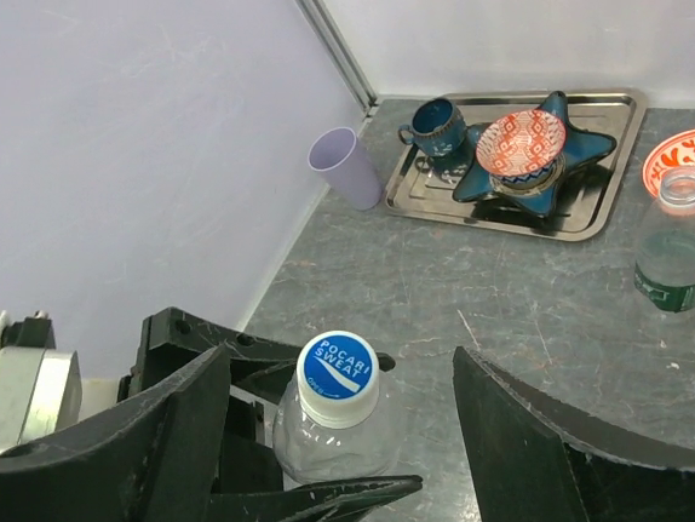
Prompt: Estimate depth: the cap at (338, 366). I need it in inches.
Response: 6.8 in

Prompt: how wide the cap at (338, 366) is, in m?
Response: 0.029 m

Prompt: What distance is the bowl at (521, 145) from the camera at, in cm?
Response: 68.6 cm

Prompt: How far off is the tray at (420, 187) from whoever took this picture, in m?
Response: 0.786 m

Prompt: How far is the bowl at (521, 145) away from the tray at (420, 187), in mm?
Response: 170 mm

